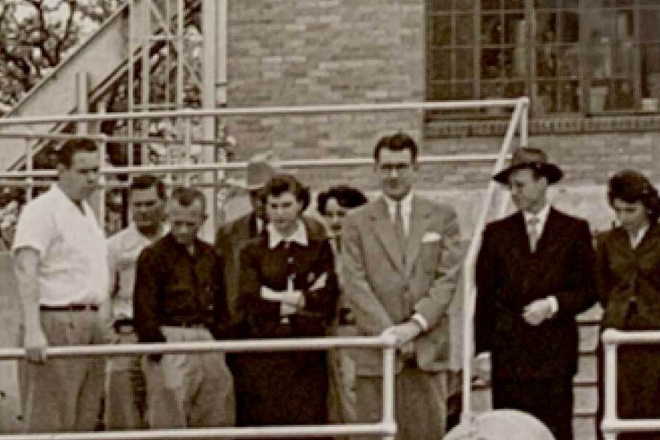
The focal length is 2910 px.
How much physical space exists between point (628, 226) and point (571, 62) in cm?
1067

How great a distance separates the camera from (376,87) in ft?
80.5

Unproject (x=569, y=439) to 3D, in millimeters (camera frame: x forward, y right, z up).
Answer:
(13738, 1128, -1034)

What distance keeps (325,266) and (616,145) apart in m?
10.3

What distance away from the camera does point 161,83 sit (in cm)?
4317

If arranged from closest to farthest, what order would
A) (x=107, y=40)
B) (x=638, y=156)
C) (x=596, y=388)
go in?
(x=596, y=388)
(x=638, y=156)
(x=107, y=40)

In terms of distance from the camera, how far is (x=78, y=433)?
13.6 metres

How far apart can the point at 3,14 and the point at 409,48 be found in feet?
123

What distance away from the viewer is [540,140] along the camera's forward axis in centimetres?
2420

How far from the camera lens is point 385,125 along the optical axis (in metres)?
24.4

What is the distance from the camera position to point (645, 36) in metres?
24.4

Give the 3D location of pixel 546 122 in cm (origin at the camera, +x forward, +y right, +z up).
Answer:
(2426, 180, 81)

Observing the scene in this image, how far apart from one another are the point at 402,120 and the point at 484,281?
1060 cm

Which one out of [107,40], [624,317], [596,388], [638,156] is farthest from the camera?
[107,40]

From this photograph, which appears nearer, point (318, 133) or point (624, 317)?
point (624, 317)

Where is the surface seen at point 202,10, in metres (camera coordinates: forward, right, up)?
(30.61, -1.34, 2.20)

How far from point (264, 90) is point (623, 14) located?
10.1 feet

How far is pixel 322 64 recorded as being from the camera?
972 inches

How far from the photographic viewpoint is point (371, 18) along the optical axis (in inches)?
967

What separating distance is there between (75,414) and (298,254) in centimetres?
134

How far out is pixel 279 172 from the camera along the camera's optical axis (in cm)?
1546

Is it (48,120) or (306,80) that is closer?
(48,120)

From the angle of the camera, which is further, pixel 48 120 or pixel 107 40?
pixel 107 40
